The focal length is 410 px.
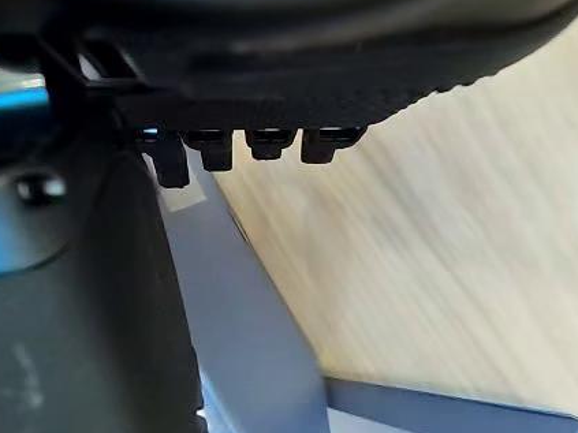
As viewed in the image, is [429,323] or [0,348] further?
[429,323]

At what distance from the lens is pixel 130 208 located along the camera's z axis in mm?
59

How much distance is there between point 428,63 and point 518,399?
19.0 centimetres

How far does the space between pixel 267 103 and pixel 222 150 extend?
0.173ft

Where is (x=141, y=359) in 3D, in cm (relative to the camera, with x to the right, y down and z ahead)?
(-2.2, 2.2, 5.9)

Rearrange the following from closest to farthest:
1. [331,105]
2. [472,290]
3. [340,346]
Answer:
1. [331,105]
2. [472,290]
3. [340,346]

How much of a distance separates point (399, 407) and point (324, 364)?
82 mm

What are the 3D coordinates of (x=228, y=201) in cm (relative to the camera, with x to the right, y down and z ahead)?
(-4.0, -1.0, 27.2)

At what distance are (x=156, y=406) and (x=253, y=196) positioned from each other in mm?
200

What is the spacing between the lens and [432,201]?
171 mm

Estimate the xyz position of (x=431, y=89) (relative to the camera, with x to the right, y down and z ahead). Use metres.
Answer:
(0.021, -0.018, 0.065)

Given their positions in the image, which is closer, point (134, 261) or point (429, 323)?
point (134, 261)

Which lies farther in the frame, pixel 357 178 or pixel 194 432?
pixel 357 178

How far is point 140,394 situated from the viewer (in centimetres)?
5.8

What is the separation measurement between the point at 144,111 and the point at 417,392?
0.776ft

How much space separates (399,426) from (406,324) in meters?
0.063

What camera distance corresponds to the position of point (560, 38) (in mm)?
116

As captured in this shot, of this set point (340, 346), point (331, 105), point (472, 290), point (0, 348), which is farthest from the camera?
point (340, 346)

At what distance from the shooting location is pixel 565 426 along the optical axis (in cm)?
17.6

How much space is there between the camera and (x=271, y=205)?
0.252 m

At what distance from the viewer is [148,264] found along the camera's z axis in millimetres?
62

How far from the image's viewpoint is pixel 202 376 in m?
0.200

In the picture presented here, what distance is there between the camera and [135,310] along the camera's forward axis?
0.189 feet
